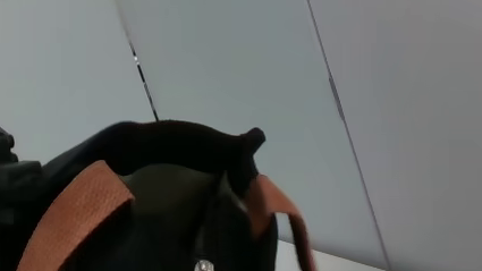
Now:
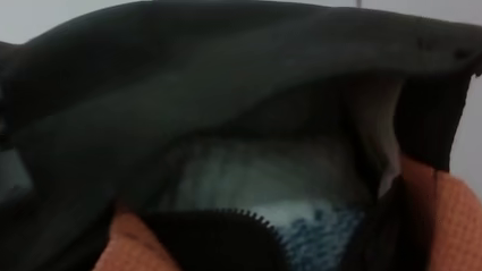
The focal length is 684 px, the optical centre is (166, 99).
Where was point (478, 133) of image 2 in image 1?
[480, 209]
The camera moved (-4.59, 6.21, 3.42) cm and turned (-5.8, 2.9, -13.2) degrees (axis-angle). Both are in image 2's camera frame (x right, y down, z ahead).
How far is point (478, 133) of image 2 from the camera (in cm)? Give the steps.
Match in image 1: (480, 209)
Lens distortion: small
Corrected for the turn = (480, 209) rotated by (5.8, -2.9, 13.2) degrees = (411, 200)
Shift in x = 411 - 478 = -67 px
Pixels from centre = 411 - 166 = 245 px
Depth = (focal length * move right - pixels from centre * move ahead) / shift = (684 * (-4.59) - 245 * 3.42) / (-67) = (-3139.56 - 837.9) / (-67) = -3977.46 / (-67) = 59.4 cm
